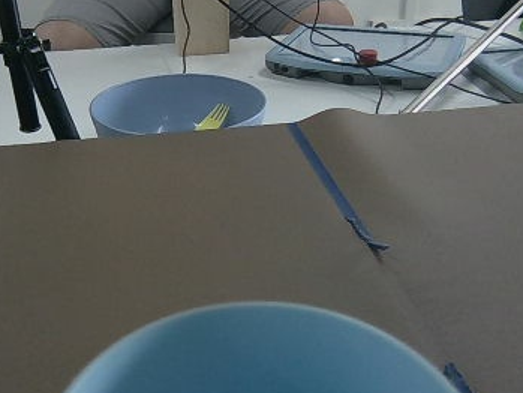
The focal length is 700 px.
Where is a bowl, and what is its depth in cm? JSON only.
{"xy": [164, 102], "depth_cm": 85.1}
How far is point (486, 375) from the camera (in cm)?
37.7
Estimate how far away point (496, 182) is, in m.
0.569
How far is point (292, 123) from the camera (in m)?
0.688
